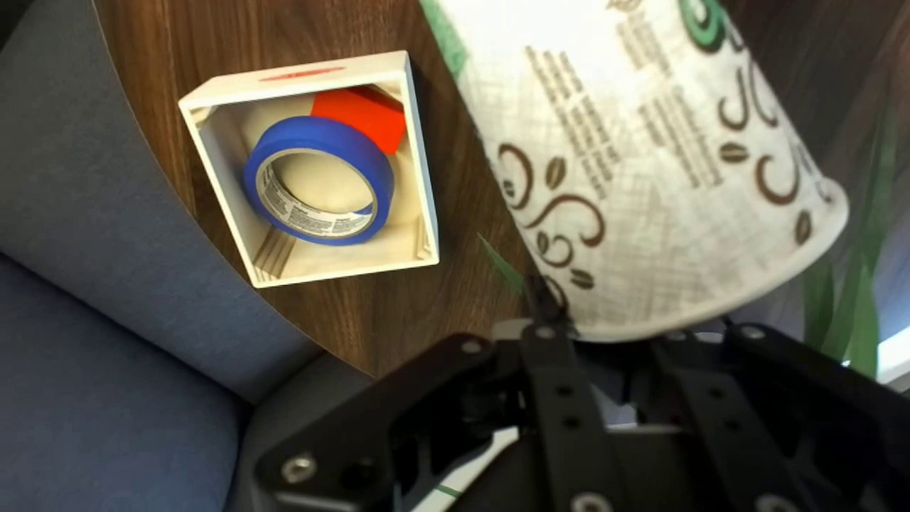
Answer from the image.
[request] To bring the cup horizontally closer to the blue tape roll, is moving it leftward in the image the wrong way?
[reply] no
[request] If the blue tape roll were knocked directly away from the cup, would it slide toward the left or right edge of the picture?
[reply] left
